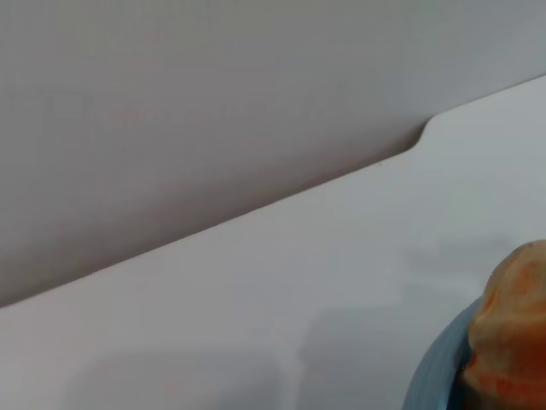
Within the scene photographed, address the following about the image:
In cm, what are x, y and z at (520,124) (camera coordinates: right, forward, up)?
(21.6, 44.7, 7.1)

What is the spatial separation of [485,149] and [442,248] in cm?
11.7

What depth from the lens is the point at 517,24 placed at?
401mm

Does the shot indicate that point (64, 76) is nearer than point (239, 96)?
Yes

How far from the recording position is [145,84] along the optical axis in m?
0.258

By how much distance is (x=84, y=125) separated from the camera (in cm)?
25.7

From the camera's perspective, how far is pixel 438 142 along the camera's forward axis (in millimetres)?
420

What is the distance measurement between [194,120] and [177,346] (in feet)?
0.410

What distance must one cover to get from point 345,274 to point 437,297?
0.189 ft

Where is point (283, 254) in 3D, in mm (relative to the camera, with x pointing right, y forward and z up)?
(10, 332, -30)

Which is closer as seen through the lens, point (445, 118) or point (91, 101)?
point (91, 101)

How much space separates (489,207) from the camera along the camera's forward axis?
1.245ft

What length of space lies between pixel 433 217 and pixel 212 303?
0.169 metres

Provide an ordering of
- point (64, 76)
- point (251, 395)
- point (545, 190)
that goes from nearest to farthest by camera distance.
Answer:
point (64, 76) → point (251, 395) → point (545, 190)

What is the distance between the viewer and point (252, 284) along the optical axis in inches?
12.36

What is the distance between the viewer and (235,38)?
267 millimetres

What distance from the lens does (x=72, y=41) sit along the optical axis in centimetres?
22.3

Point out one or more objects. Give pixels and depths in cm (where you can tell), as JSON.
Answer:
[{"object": "notch", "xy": [422, 131], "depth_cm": 44.1}, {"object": "bread", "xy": [512, 328]}]
